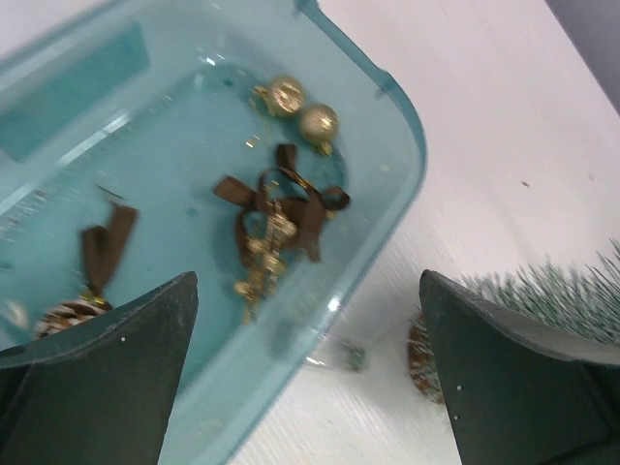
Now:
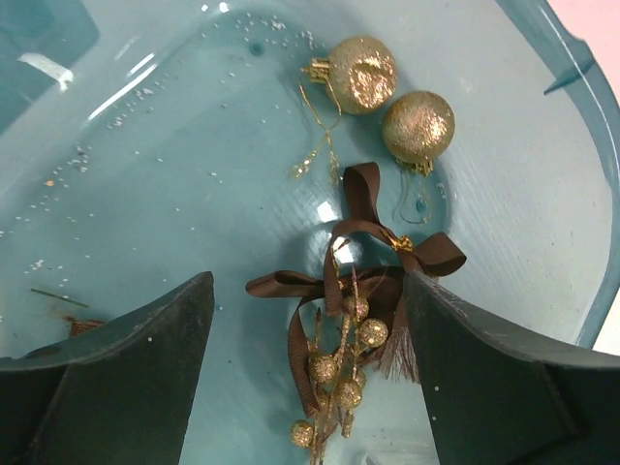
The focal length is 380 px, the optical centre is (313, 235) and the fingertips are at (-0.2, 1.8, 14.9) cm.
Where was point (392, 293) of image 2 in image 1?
[302, 211]
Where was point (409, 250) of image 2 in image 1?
[313, 188]
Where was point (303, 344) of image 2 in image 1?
[244, 234]
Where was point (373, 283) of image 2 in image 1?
[289, 204]
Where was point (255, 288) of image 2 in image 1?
[216, 188]
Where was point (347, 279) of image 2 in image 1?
[273, 200]
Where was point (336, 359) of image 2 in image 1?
[265, 244]
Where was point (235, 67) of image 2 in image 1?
[216, 91]
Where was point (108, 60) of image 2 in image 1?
[151, 79]
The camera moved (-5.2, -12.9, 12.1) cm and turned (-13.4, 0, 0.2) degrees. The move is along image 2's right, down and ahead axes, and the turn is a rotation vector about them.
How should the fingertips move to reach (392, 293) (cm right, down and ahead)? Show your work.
Match in image 1: (302, 211)
Lens distortion: small
With the camera's turn undone = (302, 211) rotated by (13.4, 0, -0.2) degrees = (301, 119)
Shift in y = 119 - 293 = -174 px
Pixels from centre = 119 - 235 = -116 px
Depth = (focal length · move down - pixels from centre · move ahead) / shift = (380 · (-12.9) - (-116) · 12.1) / (-174) = (-4902 - (-1403.6)) / (-174) = -3498.4 / (-174) = 20.1 cm
Right of the camera = (x - centre x) · depth / focal length = (392 - 313) · 20.1 / 380 = 4.2 cm
Down from the camera = (y - centre y) · depth / focal length = (293 - 235) · 20.1 / 380 = 3.1 cm
Offset = (right, down, depth) - fingertips = (4.2, 3.1, 20.1) - (-0.2, 1.8, 14.9) = (4.4, 1.3, 5.2) cm
Between the fingers? no
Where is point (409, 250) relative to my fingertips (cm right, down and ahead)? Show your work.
Match in image 1: (313, 188)
Lens distortion: small
With the camera's turn undone = (313, 188) rotated by (13.4, 0, -0.2) degrees = (313, 93)
Shift in y = 93 - 250 = -157 px
Pixels from centre = 93 - 235 = -142 px
Depth = (focal length · move down - pixels from centre · move ahead) / shift = (380 · (-12.9) - (-142) · 12.1) / (-157) = (-4902 - (-1718.2)) / (-157) = -3183.8 / (-157) = 20.3 cm
Right of the camera = (x - centre x) · depth / focal length = (409 - 313) · 20.3 / 380 = 5.1 cm
Down from the camera = (y - centre y) · depth / focal length = (250 - 235) · 20.3 / 380 = 0.8 cm
Offset = (right, down, depth) - fingertips = (5.1, 0.8, 20.3) - (-0.2, 1.8, 14.9) = (5.3, -1.0, 5.4) cm
Between the fingers? no
